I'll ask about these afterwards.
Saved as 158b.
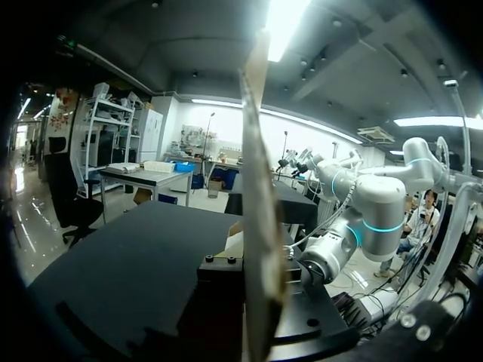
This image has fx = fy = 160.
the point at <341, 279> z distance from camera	126 centimetres.
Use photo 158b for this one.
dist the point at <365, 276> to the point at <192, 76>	565 centimetres.
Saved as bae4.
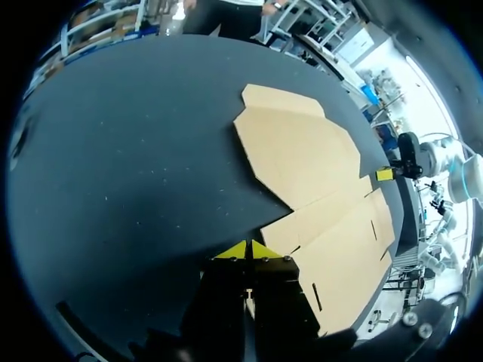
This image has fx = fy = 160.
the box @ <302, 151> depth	20 centimetres.
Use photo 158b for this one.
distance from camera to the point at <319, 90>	333 centimetres.
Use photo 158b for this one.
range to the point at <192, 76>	354 centimetres.
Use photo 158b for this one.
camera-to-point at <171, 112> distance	379 centimetres.
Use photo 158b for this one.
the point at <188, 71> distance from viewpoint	324 centimetres.
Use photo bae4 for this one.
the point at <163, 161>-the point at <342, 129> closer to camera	The point at <163, 161>.
